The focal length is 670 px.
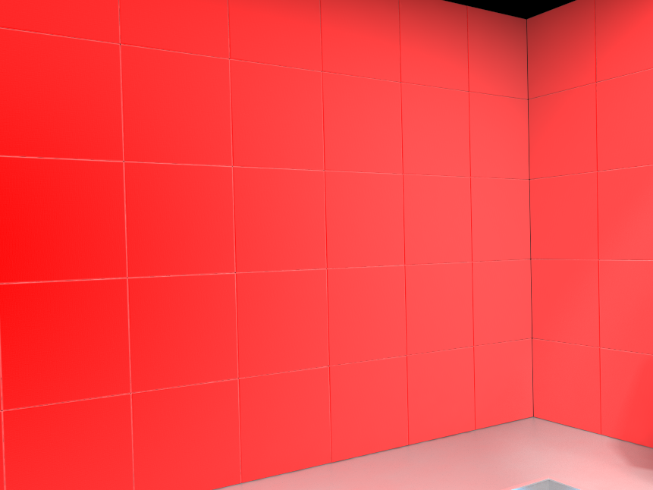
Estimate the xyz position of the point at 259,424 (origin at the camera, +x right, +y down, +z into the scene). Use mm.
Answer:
(-321, 863, 3226)

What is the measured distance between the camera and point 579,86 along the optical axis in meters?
3.87

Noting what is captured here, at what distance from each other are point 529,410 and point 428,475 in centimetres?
126

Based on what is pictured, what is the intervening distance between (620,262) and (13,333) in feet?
9.92

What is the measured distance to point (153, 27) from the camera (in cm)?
299

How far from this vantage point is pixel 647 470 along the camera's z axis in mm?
3171

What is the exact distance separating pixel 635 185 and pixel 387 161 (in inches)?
52.5

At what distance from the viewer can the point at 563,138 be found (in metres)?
3.97

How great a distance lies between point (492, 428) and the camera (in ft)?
13.0

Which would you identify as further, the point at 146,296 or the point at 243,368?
the point at 243,368

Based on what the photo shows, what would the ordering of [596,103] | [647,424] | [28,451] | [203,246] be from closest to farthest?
[28,451] < [203,246] < [647,424] < [596,103]

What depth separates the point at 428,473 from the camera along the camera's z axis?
10.6 ft

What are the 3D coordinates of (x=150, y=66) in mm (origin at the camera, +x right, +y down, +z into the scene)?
(-768, -780, 2979)

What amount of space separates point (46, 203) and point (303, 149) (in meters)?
1.23

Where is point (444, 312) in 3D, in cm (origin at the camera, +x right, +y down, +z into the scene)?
(68, 39, 383)

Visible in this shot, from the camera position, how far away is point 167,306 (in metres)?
3.00

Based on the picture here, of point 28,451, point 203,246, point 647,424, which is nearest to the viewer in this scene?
point 28,451

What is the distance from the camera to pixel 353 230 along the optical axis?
3.52 meters

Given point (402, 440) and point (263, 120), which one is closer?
point (263, 120)

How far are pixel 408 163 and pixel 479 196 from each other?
0.56 meters

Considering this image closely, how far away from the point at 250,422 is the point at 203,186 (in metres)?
1.13

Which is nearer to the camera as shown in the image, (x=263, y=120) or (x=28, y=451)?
(x=28, y=451)

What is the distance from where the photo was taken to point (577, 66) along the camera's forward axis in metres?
3.88
